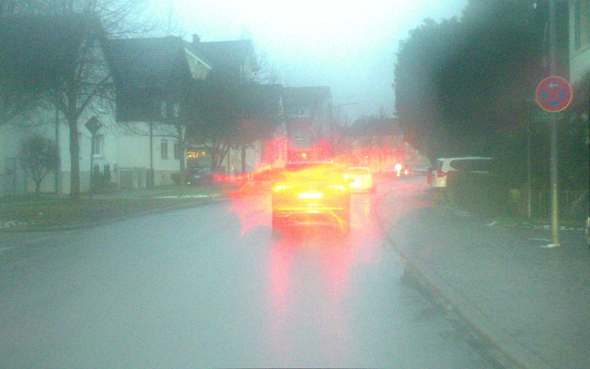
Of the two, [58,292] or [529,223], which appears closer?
[58,292]

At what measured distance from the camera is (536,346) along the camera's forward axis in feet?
29.0

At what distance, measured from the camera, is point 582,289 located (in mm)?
12241

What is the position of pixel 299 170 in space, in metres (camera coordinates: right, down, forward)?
(0.14, -0.22, 23.12)

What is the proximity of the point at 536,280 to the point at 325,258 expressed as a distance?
33.0ft

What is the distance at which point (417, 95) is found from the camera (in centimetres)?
4137

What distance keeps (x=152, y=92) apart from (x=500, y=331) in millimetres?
32915

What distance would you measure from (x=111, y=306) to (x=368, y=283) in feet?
13.3

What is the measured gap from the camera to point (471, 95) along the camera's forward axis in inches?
1590

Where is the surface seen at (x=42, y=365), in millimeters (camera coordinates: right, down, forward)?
(-1913, 1405, 8055)

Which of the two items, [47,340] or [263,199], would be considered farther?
[263,199]

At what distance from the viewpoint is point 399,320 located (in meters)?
10.9

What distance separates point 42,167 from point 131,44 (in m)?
9.86

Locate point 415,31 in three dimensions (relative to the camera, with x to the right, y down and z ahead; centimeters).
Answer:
(504, -610, 4347)

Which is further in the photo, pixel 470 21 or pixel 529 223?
pixel 470 21

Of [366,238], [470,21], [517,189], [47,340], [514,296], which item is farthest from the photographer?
[470,21]

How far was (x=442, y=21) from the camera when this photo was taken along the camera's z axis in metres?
42.1

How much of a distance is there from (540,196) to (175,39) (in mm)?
18688

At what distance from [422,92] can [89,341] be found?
1286 inches

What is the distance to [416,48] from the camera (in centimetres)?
4202

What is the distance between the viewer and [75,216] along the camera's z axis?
1097 inches

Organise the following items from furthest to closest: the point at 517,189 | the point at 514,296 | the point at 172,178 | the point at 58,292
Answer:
1. the point at 172,178
2. the point at 517,189
3. the point at 58,292
4. the point at 514,296

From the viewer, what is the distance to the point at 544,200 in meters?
26.2
